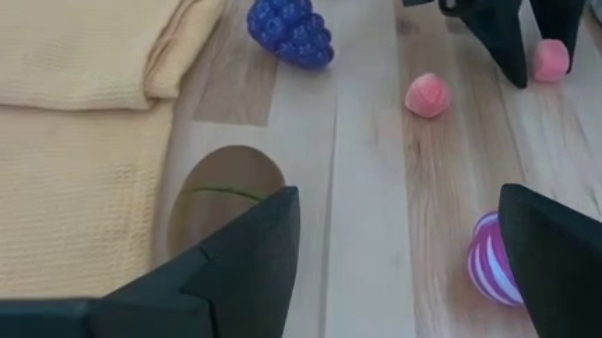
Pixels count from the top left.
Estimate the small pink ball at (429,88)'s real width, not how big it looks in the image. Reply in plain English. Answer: Approximately 1.1 inches.
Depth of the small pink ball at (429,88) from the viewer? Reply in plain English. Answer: About 11.6 inches from the camera.
